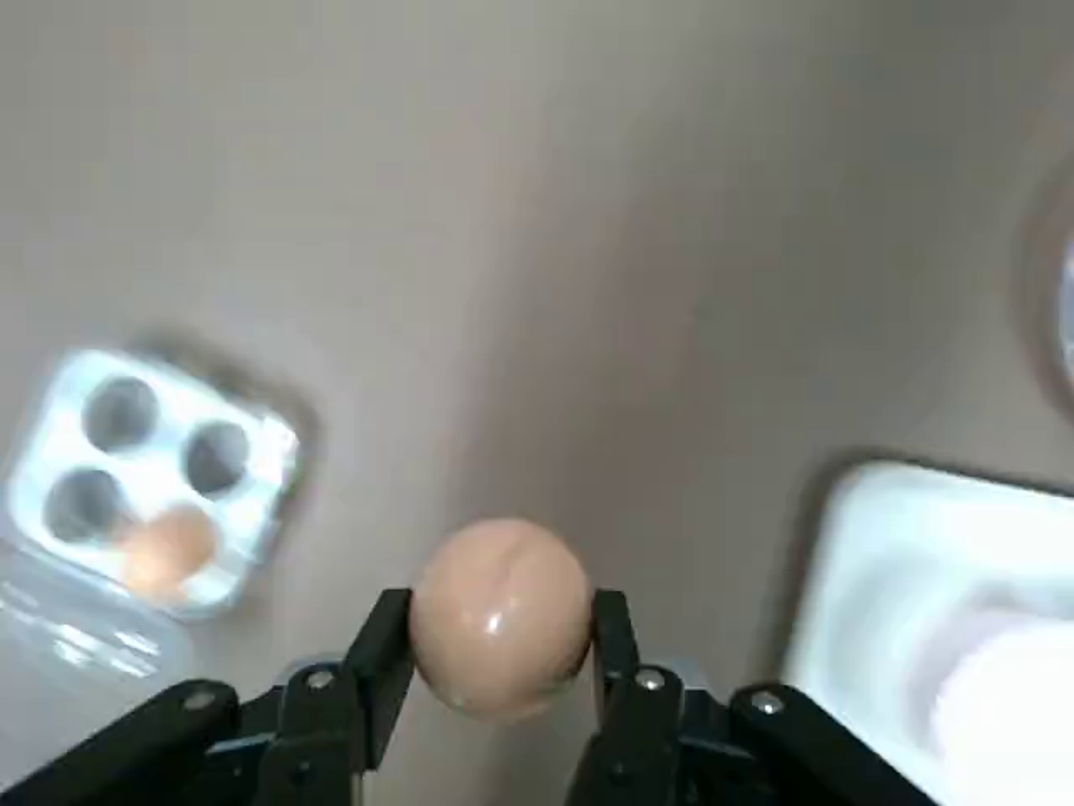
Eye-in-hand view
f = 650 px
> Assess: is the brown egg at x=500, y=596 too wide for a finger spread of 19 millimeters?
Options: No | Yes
Yes
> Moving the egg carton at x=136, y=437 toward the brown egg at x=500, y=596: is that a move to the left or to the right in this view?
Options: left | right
right
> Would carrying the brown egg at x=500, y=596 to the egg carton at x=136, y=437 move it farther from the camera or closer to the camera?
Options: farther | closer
farther
